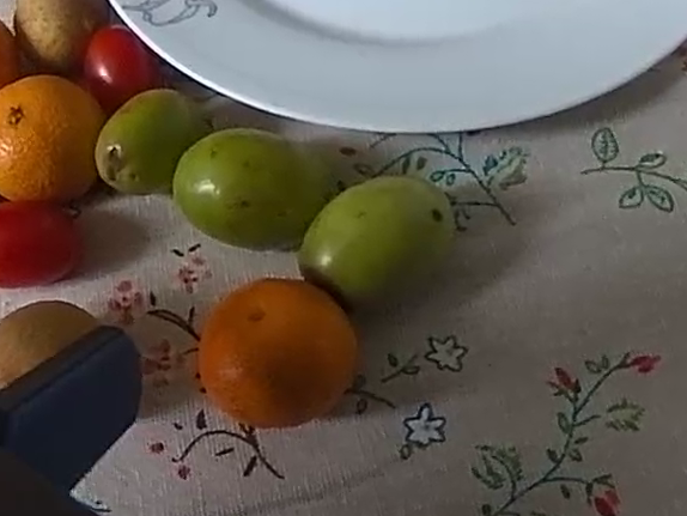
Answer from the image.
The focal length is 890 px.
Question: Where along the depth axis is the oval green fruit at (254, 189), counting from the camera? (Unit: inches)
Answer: 7.8 in

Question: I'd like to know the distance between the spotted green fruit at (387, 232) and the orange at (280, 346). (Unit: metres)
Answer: 0.034 m

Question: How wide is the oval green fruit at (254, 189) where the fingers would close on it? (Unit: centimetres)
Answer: 3.4 cm

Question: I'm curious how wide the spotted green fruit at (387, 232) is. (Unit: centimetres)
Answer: 2.5 cm

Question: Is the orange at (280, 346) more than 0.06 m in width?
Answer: nope

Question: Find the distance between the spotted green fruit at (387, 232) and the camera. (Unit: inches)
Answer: 7.5 in

